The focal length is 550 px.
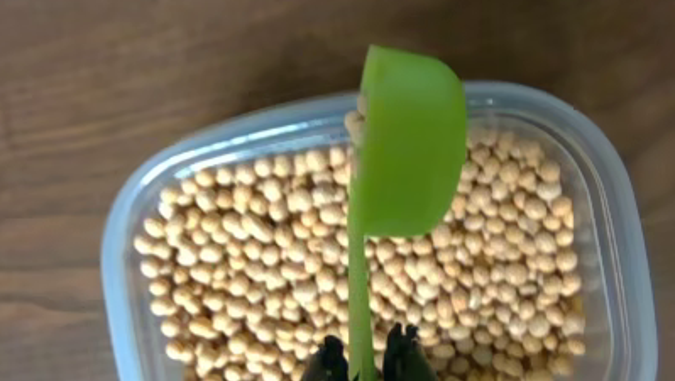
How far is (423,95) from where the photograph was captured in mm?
121

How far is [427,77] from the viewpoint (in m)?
0.122

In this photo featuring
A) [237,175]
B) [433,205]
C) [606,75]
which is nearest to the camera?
[433,205]

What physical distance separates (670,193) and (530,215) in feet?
0.270

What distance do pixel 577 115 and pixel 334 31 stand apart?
11.7cm

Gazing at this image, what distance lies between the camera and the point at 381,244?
183mm

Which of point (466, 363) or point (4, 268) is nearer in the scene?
point (466, 363)

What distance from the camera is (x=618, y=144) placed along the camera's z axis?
0.705 ft

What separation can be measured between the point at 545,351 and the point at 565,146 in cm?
7.1

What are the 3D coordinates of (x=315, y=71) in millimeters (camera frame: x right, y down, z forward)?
(-9, -50, 234)

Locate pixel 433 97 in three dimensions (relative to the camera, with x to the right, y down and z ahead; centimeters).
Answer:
(2.1, -2.1, 12.1)

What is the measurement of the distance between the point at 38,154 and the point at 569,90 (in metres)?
0.236

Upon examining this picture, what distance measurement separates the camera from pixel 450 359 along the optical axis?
0.193 metres

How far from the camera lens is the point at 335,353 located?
0.088m

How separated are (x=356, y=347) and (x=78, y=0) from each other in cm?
22.8

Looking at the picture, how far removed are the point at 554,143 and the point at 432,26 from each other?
89 mm

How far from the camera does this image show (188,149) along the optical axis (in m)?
0.167

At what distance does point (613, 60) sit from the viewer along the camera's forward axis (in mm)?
214

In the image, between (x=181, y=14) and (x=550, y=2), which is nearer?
(x=550, y=2)

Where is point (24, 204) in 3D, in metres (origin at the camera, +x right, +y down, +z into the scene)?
(-0.146, 0.006, 0.258)

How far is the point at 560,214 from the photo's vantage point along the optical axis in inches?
6.63

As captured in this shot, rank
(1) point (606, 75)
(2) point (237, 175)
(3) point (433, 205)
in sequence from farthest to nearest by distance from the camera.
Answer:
1. (1) point (606, 75)
2. (2) point (237, 175)
3. (3) point (433, 205)

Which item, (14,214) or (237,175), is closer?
(237,175)
